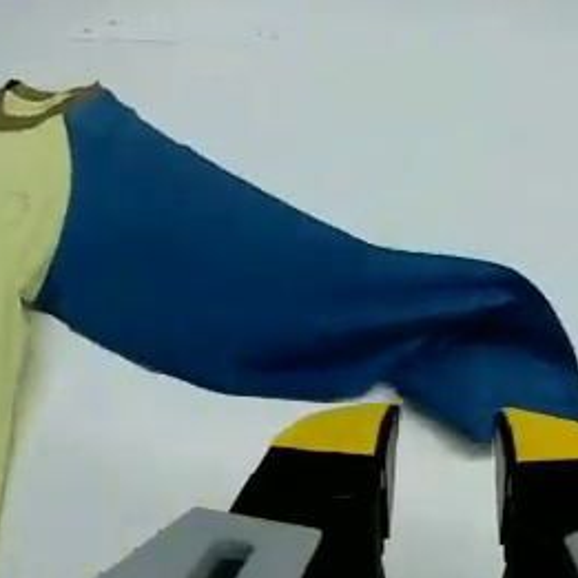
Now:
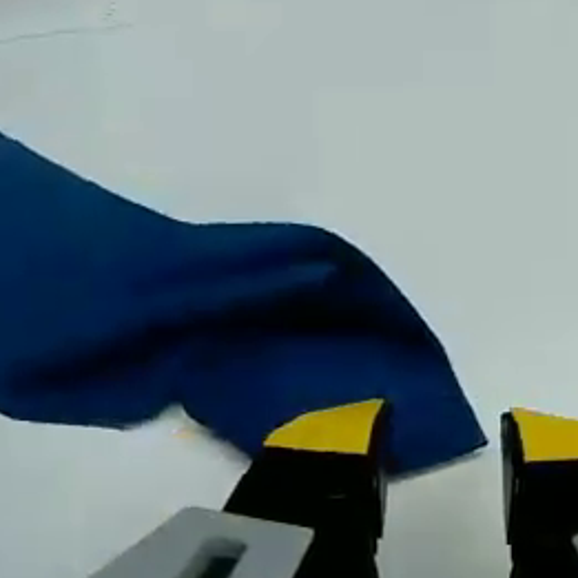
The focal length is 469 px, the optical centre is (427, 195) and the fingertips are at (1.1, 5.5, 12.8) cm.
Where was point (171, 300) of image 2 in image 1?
[375, 308]
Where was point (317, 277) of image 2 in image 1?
[499, 304]
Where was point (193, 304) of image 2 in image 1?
[396, 313]
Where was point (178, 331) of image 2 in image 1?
[379, 333]
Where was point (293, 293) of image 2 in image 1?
[480, 315]
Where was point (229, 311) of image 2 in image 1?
[426, 321]
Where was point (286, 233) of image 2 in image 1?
[467, 264]
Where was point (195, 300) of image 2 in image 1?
[397, 310]
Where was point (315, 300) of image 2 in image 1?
[496, 322]
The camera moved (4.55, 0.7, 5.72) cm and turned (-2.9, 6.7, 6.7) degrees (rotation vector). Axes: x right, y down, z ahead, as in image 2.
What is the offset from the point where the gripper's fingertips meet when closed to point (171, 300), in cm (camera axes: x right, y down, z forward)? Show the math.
Match in image 1: (375, 308)
Lens distortion: too large to triangulate
Estimated depth ≈ 13.9 cm
Right of the camera ≈ -8.7 cm
Down from the camera ≈ 3.6 cm
From the fingertips = (right, down, depth) - fingertips = (-8.7, 3.6, 13.9) - (1.1, 5.5, 12.8) = (-9.8, -1.9, 1.1) cm
Between the fingers? no
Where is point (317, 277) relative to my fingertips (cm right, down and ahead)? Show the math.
Match in image 1: (499, 304)
Lens distortion: small
Corrected for the turn = (499, 304) rotated by (2.9, -6.7, -6.7) degrees = (454, 272)
Shift in x = 454 - 317 = 137 px
Pixels from centre = 454 - 427 = 27 px
Depth = (focal length × move right - pixels from centre × move ahead) / shift = (469 × 4.55 - 27 × 5.72) / 137 = (2133.95 - 154.44) / 137 = 1979.51 / 137 = 14.4 cm
Right of the camera = (x - centre x) × depth / focal length = (317 - 427) × 14.4 / 469 = -3.4 cm
Down from the camera = (y - centre y) × depth / focal length = (277 - 195) × 14.4 / 469 = 2.5 cm
From the fingertips = (right, down, depth) - fingertips = (-3.4, 2.5, 14.4) - (1.1, 5.5, 12.8) = (-4.5, -3.0, 1.6) cm
Between the fingers? no
